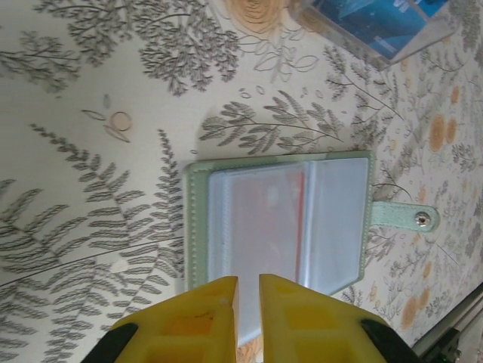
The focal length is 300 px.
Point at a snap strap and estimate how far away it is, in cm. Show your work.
Pixel: (404, 218)
Opposite edges: (403, 229), (407, 203)
Apparent size = √((407 - 403)² + (229 - 203)²) = 26 px
True size ≈ 2.1 cm
Distance = focal length × true size / apparent size = 300 × 2.1 / 26 = 24.2 cm
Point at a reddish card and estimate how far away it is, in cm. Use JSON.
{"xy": [264, 215], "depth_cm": 15.3}
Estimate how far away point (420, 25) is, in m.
0.185
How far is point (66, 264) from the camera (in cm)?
10.7
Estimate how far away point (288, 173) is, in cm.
15.9
